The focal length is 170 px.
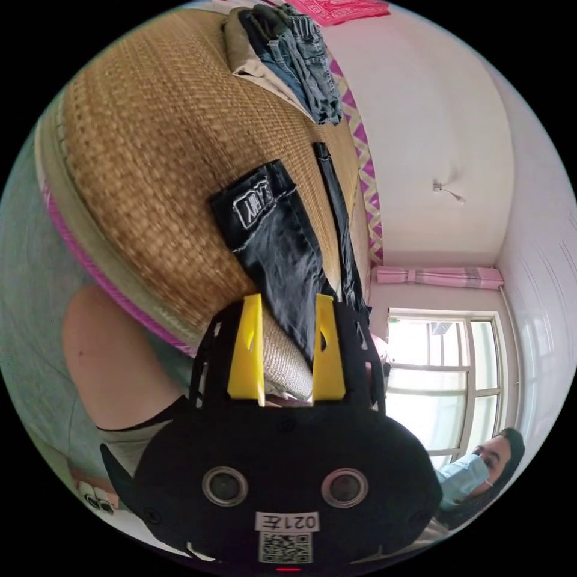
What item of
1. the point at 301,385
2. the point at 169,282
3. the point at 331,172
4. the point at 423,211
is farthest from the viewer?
the point at 423,211

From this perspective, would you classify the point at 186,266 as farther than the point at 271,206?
No

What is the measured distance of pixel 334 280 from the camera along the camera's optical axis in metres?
0.57

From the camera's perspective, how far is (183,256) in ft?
0.42

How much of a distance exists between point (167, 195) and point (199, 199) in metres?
0.03

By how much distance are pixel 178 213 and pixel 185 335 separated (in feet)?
0.36

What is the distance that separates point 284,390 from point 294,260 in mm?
244

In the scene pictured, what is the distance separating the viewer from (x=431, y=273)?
2116 millimetres

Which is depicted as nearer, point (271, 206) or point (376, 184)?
point (271, 206)

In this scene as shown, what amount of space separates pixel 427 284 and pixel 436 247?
62.7 centimetres

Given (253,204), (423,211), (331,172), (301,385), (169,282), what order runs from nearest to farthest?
(169,282), (253,204), (301,385), (331,172), (423,211)

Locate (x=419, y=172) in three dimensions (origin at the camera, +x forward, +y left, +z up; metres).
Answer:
(1.391, -1.609, 1.483)

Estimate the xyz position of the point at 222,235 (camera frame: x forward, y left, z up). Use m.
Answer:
(0.162, 0.070, 0.060)

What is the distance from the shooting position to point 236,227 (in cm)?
16.8

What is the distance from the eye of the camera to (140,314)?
11.2 cm

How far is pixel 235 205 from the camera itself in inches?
6.41

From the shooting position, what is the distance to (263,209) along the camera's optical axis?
202 mm

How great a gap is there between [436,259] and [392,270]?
0.85 m

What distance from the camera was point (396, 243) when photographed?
7.632 feet

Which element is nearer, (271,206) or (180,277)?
(180,277)

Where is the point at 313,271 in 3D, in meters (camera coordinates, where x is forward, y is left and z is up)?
(0.345, -0.049, 0.043)

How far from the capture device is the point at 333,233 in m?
0.52

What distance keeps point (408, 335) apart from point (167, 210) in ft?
9.24
